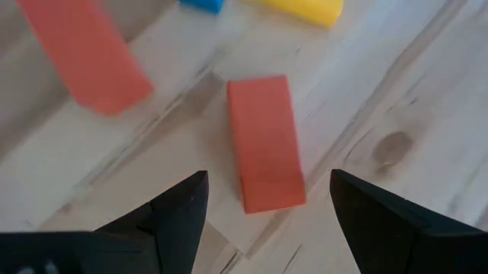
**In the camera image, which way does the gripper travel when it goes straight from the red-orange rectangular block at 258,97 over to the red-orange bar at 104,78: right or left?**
Left.

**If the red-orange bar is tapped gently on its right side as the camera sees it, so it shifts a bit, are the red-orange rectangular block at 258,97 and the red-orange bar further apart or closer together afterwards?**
Further apart.

